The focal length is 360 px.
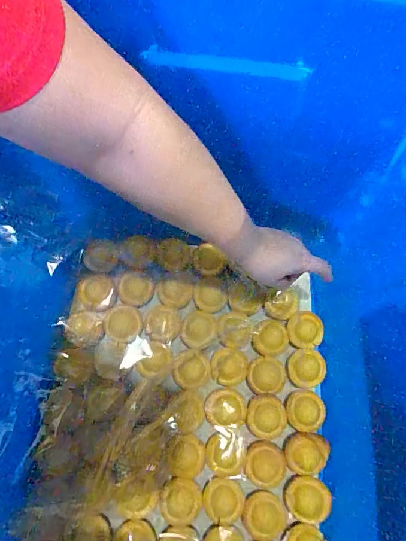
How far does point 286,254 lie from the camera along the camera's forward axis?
48.0 centimetres

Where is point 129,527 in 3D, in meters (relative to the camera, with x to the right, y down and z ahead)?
(-0.105, 0.370, 0.512)

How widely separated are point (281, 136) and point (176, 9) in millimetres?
180

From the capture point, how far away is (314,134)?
0.41m

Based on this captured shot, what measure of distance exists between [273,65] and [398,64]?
112mm

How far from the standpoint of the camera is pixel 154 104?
0.943 feet

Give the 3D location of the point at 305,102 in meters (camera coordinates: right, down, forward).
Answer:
(0.105, -0.173, 0.366)

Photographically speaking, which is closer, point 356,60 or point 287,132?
point 356,60

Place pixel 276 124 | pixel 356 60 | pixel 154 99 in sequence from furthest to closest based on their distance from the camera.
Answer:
pixel 276 124 → pixel 356 60 → pixel 154 99

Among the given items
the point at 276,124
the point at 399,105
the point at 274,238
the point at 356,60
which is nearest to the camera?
the point at 356,60

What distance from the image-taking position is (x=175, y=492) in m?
0.54

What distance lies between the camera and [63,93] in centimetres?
26.7

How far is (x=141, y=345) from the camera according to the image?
0.61m

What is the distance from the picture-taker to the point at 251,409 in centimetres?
57.6

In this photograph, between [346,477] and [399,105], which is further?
[346,477]

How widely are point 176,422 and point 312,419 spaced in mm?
218

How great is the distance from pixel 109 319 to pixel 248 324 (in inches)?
9.42

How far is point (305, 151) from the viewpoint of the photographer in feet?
1.43

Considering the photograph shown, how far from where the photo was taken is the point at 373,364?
1.996 ft

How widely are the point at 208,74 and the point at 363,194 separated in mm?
262

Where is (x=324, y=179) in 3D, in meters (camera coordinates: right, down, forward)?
(0.162, -0.120, 0.472)

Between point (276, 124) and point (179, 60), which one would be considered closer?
point (179, 60)

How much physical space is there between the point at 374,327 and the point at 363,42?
0.44 metres
